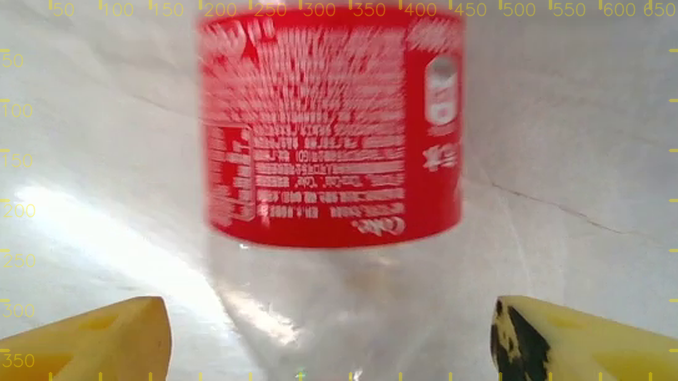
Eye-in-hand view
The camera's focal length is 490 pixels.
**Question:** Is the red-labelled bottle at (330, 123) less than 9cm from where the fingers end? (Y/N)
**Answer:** Y

